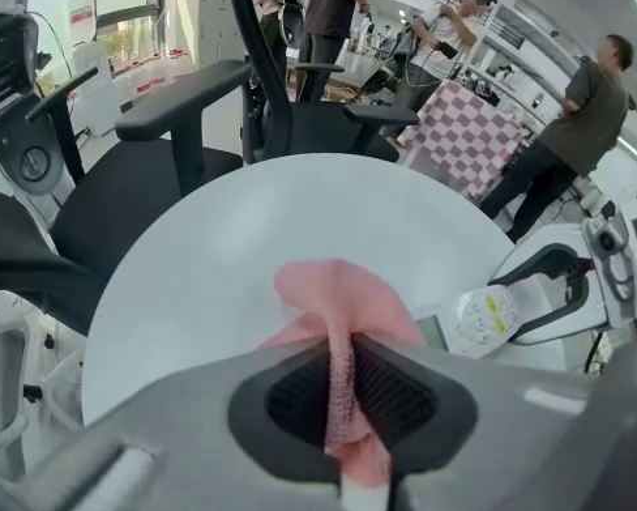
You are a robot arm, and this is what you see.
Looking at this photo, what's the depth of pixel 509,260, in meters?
The camera is 0.138 meters from pixel 509,260.
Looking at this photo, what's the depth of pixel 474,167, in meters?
The camera is 1.024 meters from pixel 474,167.
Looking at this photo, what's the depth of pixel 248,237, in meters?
The camera is 0.156 meters from pixel 248,237.
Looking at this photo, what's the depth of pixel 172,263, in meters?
The camera is 0.132 meters from pixel 172,263.
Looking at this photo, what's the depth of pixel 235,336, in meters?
The camera is 0.120 meters from pixel 235,336.
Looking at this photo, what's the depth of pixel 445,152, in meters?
The camera is 1.107 meters from pixel 445,152.
